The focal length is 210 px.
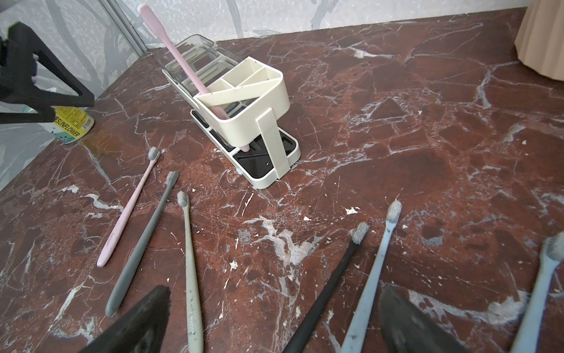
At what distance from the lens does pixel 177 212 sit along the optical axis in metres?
0.292

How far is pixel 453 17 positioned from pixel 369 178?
1.165 ft

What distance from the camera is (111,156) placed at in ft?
1.311

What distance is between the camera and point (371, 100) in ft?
1.066

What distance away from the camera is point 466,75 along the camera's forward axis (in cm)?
31.0

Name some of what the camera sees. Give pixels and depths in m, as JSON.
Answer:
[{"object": "black toothbrush", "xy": [323, 294], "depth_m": 0.200}, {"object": "pale blue toothbrush", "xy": [372, 277], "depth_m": 0.197}]

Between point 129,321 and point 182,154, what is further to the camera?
point 182,154

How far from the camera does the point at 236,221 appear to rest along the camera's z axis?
10.40 inches

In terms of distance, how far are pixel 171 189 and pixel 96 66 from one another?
0.578 m

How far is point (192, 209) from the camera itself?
0.949 feet

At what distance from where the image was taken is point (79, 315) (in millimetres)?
242

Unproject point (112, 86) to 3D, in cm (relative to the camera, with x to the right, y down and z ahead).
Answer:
(-48.7, -24.0, 58.0)

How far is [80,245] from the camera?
0.299 meters

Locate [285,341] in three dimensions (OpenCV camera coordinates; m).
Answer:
(0.003, 0.137, 0.190)

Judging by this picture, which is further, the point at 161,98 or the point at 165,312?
the point at 161,98

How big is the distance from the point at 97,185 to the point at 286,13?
1.700 feet

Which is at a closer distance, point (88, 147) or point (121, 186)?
point (121, 186)

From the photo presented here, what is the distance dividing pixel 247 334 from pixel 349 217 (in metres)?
0.149
